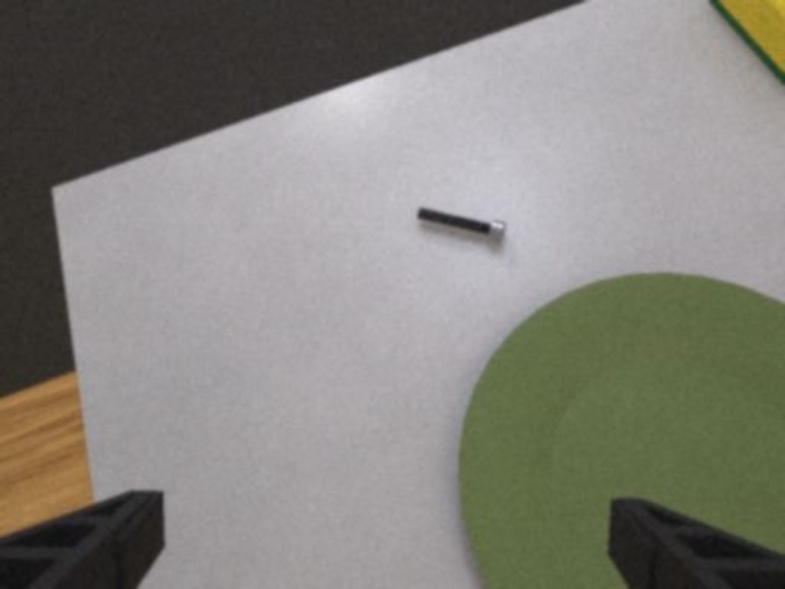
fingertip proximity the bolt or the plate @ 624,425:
the plate
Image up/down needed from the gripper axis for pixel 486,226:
up
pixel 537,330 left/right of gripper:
right
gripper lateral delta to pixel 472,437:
right 4.0 cm
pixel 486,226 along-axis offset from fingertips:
26.8 cm
